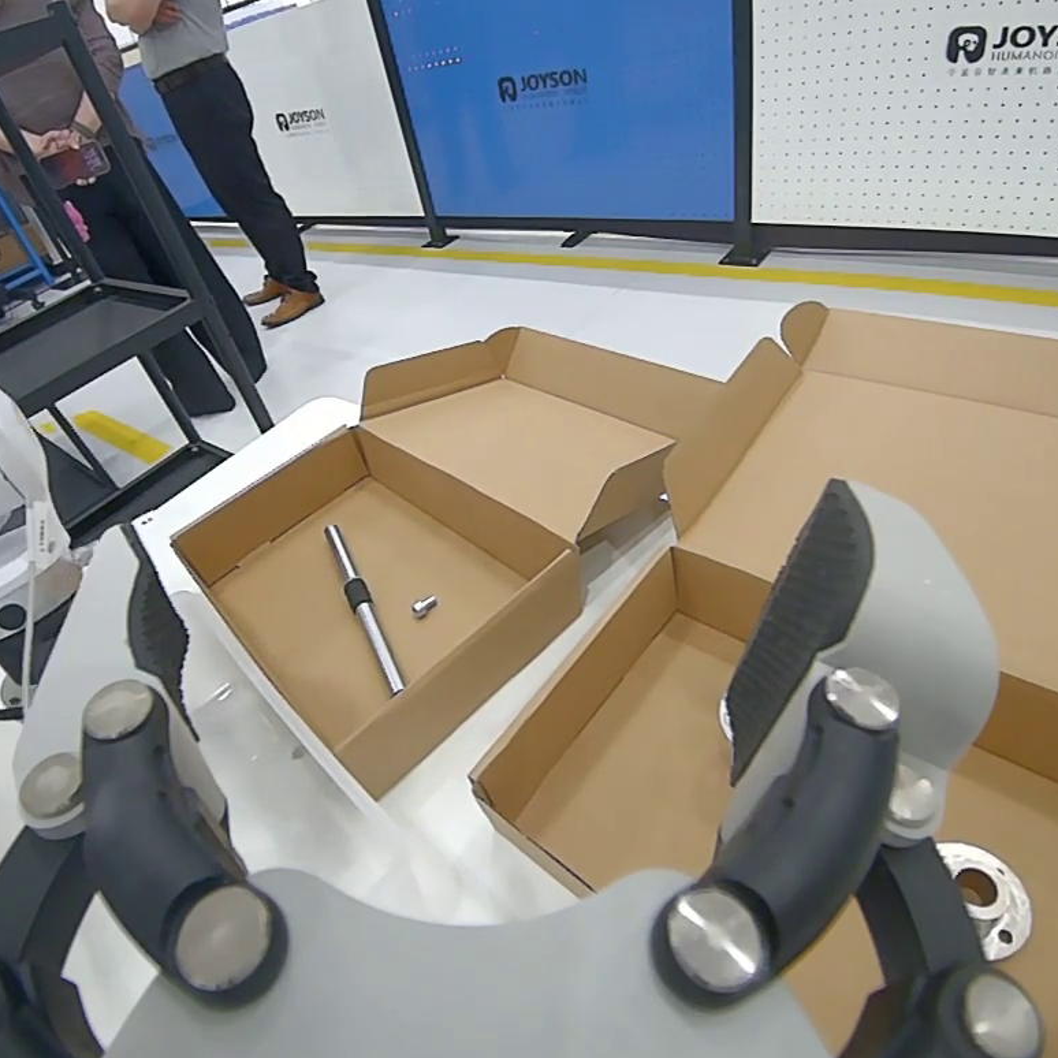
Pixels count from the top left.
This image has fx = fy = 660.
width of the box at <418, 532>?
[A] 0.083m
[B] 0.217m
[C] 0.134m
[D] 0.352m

[B] 0.217m

